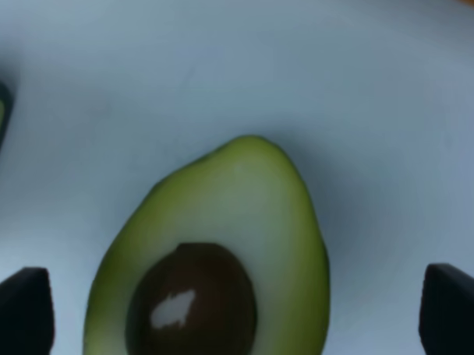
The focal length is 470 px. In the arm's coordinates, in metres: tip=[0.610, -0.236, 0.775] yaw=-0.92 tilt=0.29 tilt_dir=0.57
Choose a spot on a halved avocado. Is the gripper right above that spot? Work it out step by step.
Halved avocado: at (217, 254)
Spot straight below the gripper: (241, 287)
Gap right in the image ≈ -0.007 m
Gap up in the image ≈ 0.008 m
Image right, in the arm's axes = (cos(yaw), sin(yaw)) = (cos(-0.92), sin(-0.92)) = (0.606, -0.796)
Image up, in the arm's axes = (-sin(yaw), cos(yaw)) = (0.796, 0.606)
Move = gap right × image right + gap up × image up = -0.007 × (0.606, -0.796) + 0.008 × (0.796, 0.606) = (0.002, 0.010) m
New position = tip + move = (0.610, -0.236) + (0.002, 0.010) = (0.612, -0.226) m
Distance to move = √(0.002² + 0.010²) = 0.010 m
Lined up (within 0.02 m)? 0.010 < 0.02, so yes
